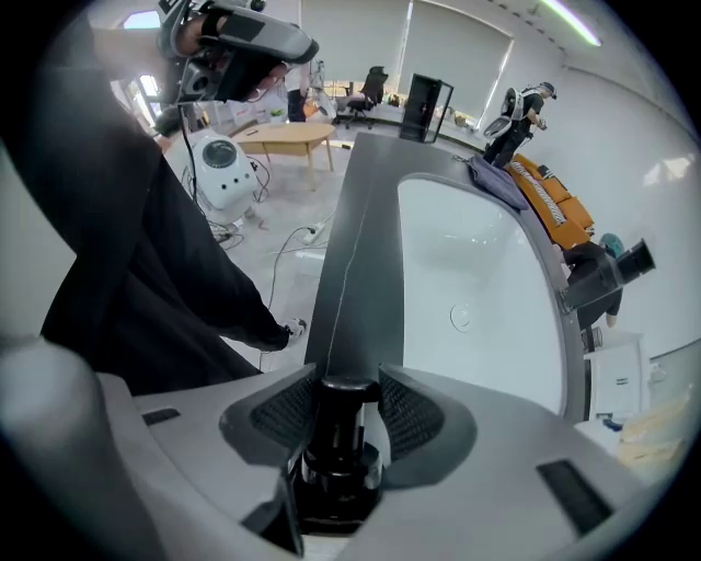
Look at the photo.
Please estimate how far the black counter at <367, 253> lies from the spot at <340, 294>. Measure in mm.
53 millimetres
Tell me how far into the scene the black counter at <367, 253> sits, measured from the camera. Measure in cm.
16.9 centimetres
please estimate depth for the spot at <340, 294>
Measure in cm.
14.8 centimetres
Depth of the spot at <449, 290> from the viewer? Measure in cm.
32.2 centimetres
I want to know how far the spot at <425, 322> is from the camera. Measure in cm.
29.6 centimetres
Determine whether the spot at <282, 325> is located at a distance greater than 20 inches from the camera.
yes
